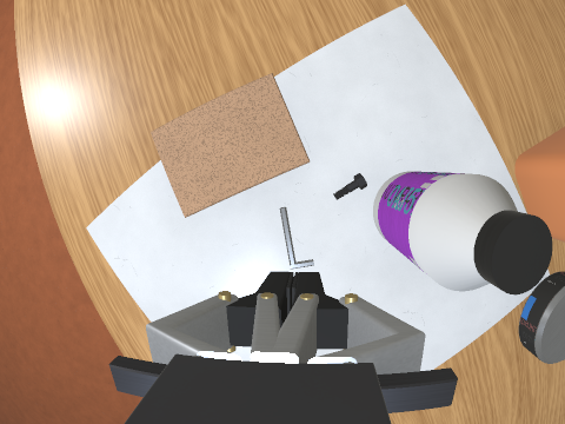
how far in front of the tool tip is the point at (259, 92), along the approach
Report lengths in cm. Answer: 5.8
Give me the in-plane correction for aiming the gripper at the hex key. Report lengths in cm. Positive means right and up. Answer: [-0.8, 0.4]
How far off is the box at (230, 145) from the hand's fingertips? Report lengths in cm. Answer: 10.1
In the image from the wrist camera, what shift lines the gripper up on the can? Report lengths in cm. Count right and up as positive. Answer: [21.6, -6.3]
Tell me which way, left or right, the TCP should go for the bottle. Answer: right
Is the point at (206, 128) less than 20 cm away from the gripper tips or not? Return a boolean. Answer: True
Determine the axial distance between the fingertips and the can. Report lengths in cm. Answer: 6.1
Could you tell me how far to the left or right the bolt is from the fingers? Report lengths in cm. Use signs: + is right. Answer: 3.4
